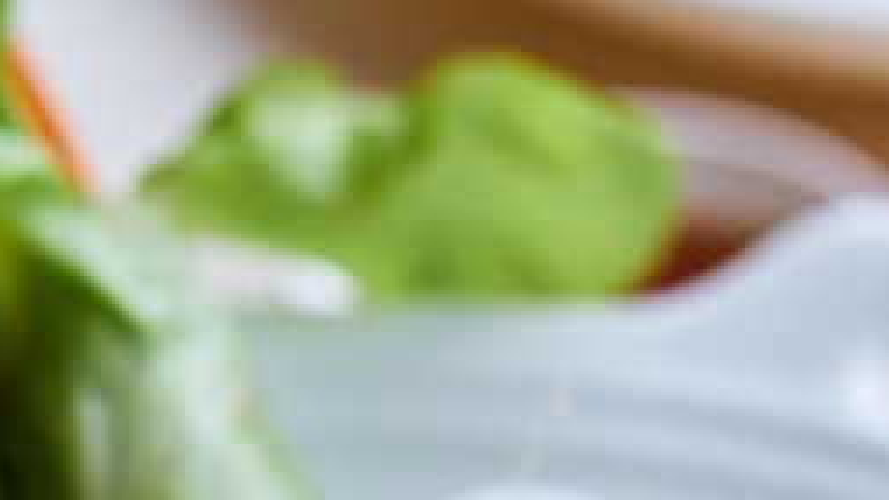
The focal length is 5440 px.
Question: camera to the shredded carrot located at column 22, row 75 distance pls
Answer: 59.7cm

Question: Looking at this photo, what's the depth of the green lettuce leaf located at column 432, row 180?
Answer: 62.6cm

